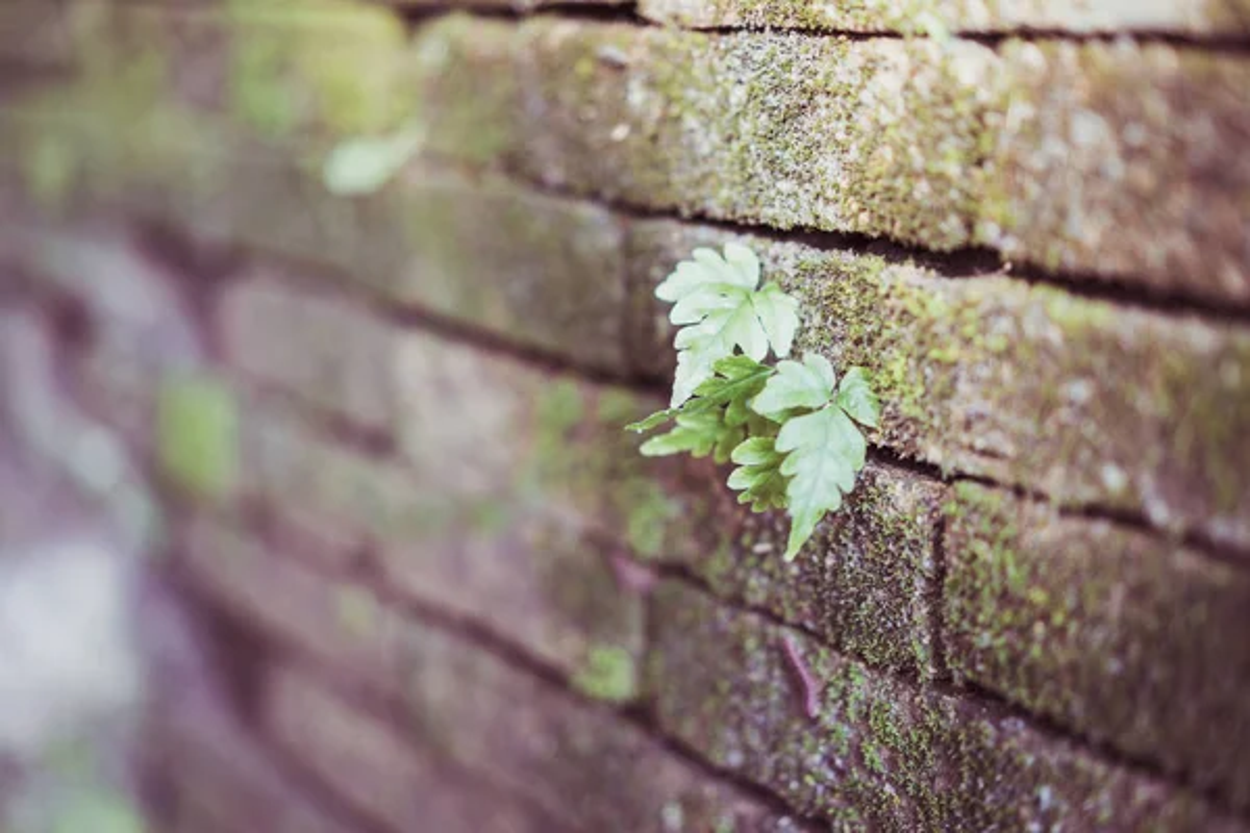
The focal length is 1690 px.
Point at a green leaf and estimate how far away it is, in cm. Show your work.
Position in the image: (723, 315)
Opposite edges: (671, 402), (757, 259)
Apparent size = sqrt((757 - 671)^2 + (402 - 259)^2) = 167 px
Physical size ≈ 4.9 cm
Distance = focal length * physical size / apparent size = 1690 * 4.9 / 167 = 49.6 cm
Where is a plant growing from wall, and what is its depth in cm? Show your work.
Position in the image: (757, 398)
Opposite edges: (686, 261), (823, 515)
Apparent size = sqrt((823 - 686)^2 + (515 - 261)^2) = 289 px
Physical size ≈ 8.3 cm
Distance = focal length * physical size / apparent size = 1690 * 8.3 / 289 = 48.5 cm
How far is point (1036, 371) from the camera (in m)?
0.46
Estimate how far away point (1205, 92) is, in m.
0.42
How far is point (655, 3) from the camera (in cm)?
54.7
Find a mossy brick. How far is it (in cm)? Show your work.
Position in the image: (730, 123)
Opposite edges: (426, 82), (976, 153)
Apparent size = sqrt((976 - 426)^2 + (153 - 82)^2) = 555 px
Physical size ≈ 17.1 cm
Distance = focal length * physical size / apparent size = 1690 * 17.1 / 555 = 52.1 cm
